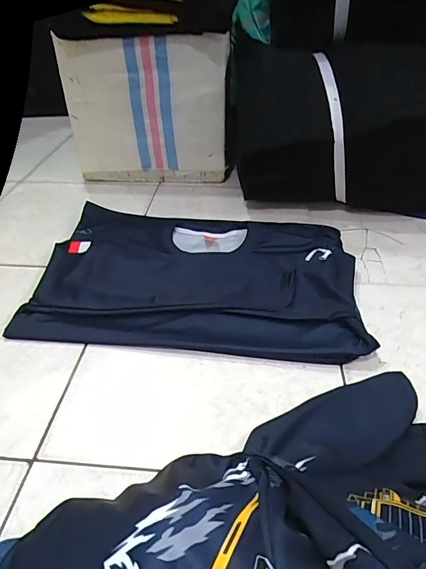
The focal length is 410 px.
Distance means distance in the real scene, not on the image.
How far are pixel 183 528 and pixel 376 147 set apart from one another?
0.91 meters

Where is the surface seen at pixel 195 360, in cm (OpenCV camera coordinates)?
(-2.7, 11.7, 62.3)

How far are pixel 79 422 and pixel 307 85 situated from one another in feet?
2.49

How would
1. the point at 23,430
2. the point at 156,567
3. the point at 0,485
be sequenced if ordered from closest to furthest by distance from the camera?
the point at 156,567
the point at 0,485
the point at 23,430

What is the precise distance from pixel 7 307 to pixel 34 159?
30.34 inches

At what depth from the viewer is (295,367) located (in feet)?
2.02

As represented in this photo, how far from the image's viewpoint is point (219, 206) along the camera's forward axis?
3.330ft

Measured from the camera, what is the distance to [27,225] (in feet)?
2.98

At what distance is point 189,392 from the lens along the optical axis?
581 millimetres

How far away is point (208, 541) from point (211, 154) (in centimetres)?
92.9

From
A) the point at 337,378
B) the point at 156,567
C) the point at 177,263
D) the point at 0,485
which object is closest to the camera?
the point at 156,567

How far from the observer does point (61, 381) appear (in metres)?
0.59

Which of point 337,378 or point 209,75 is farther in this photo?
point 209,75

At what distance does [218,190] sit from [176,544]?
0.91 m

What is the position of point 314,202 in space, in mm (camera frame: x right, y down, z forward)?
(253, -205, 1015)

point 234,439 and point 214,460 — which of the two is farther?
point 234,439

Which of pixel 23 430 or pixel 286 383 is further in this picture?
pixel 286 383

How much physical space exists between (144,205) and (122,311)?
1.318ft

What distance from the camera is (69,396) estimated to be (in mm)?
565

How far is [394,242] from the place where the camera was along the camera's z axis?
90.8 centimetres

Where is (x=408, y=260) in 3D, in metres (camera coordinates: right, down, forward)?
(0.404, -0.050, 0.840)

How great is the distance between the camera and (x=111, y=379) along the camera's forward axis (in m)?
0.60

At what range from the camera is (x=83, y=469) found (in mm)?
482
